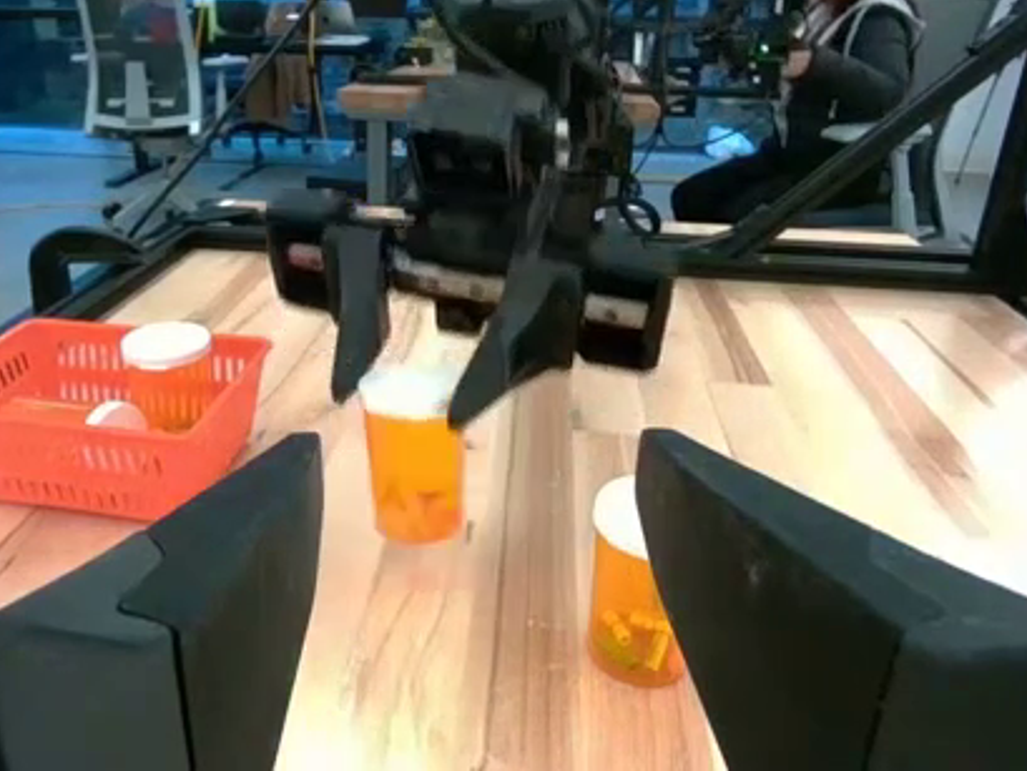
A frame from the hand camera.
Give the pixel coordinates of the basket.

6,425

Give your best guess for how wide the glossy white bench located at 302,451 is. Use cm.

no glossy white bench in this image

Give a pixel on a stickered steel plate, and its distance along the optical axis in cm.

no stickered steel plate in view

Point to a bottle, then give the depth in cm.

413,463, 33 cm

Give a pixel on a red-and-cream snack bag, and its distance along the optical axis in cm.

no red-and-cream snack bag visible

